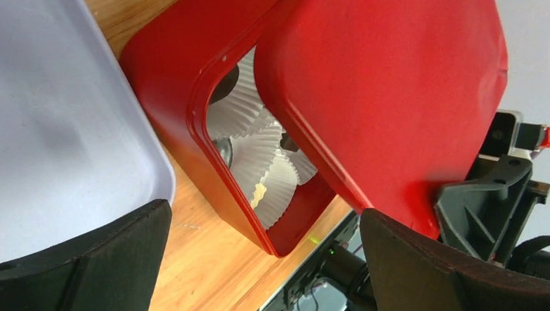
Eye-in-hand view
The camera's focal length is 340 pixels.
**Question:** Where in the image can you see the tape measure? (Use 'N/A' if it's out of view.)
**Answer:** N/A

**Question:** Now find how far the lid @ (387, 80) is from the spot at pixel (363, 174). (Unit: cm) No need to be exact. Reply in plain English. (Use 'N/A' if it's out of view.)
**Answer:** The distance is about 5cm.

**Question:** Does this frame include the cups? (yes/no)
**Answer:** Yes

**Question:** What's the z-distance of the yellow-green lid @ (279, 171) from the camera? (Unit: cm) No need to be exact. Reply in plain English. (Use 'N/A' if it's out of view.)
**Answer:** N/A

